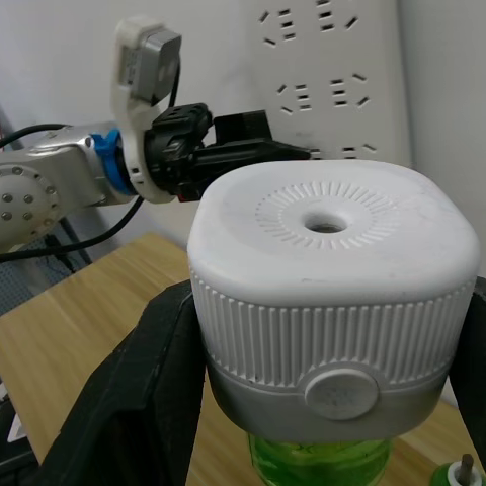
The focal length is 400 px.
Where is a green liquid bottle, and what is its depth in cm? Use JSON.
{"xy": [318, 461], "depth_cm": 8.8}
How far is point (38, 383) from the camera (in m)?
0.508
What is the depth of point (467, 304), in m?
0.072
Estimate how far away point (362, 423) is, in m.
0.075
